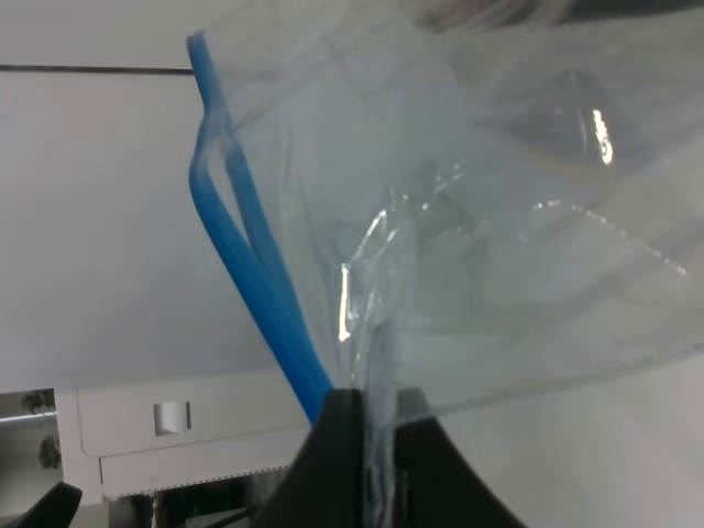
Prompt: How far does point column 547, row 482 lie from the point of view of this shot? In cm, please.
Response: 33.3 centimetres or so.

